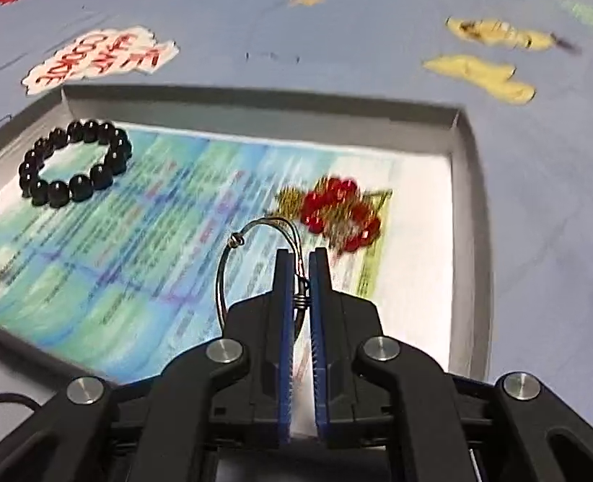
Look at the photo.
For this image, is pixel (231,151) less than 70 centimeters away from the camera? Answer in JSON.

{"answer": true}

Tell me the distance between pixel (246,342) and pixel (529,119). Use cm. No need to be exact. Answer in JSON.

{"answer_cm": 29}

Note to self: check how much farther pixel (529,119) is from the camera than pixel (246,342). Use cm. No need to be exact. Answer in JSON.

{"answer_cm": 20}

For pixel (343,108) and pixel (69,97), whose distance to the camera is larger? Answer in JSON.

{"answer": "pixel (69,97)"}

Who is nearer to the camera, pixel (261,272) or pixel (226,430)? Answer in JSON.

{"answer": "pixel (226,430)"}

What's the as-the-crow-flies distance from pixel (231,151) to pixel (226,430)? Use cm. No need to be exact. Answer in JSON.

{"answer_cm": 22}

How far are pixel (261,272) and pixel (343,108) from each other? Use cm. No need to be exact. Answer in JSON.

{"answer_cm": 11}

